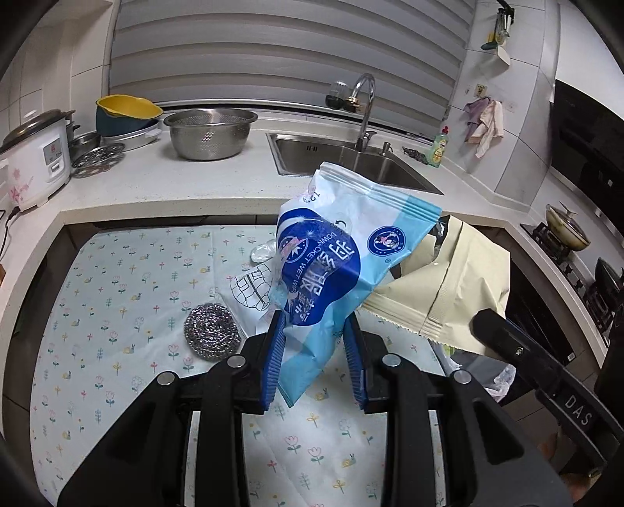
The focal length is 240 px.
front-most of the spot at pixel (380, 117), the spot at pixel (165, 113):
the spot at pixel (165, 113)
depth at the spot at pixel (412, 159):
40 inches
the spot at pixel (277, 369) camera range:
4 inches
